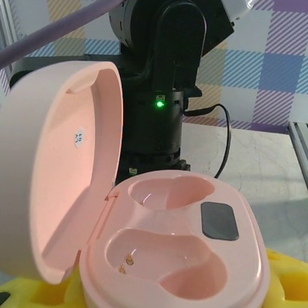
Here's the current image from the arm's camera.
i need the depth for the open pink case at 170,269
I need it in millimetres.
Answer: 75mm
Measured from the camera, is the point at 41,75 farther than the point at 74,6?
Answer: No
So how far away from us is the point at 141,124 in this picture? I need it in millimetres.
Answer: 219mm
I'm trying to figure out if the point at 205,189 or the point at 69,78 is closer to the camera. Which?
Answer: The point at 69,78
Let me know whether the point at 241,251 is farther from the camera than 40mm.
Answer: Yes
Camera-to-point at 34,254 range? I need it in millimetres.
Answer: 62mm
